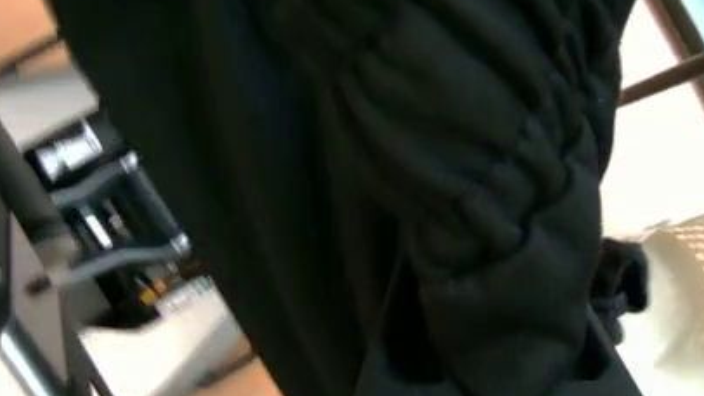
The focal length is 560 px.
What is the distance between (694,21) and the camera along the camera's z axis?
106.2cm

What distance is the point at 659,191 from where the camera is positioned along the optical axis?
110.3 cm

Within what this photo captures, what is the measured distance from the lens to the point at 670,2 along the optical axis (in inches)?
42.59

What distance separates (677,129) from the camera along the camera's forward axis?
3.565ft

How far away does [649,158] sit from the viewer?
1.100m
